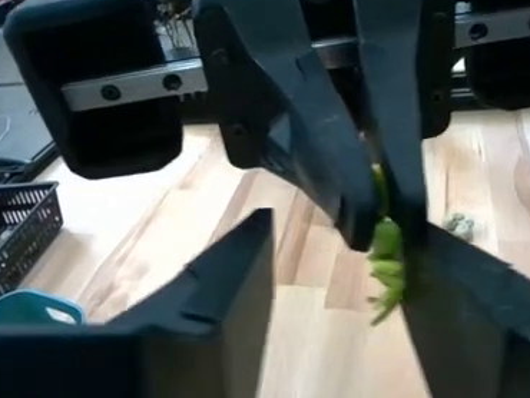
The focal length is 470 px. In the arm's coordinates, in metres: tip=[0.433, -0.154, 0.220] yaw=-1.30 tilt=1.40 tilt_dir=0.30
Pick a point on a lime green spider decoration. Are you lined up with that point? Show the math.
Lime green spider decoration: at (387, 262)
Where the gripper would land if lowered straight down: (334, 229)
Gap right in the image ≈ 0.009 m
Gap up in the image ≈ -0.015 m
Image right, in the arm's axes = (cos(yaw), sin(yaw)) = (cos(-1.30), sin(-1.30)) = (0.267, -0.964)
Image up, in the arm's axes = (-sin(yaw), cos(yaw)) = (0.964, 0.267)
Move = gap right × image right + gap up × image up = 0.009 × (0.267, -0.964) + (-0.015) × (0.964, 0.267) = (-0.012, -0.013) m
New position = tip + move = (0.433, -0.154) + (-0.012, -0.013) = (0.421, -0.167) m
Length of the move = √((-0.012)² + (-0.013)²) = 0.018 m
Lined up (within 0.02 m)? 0.018 < 0.02, so yes
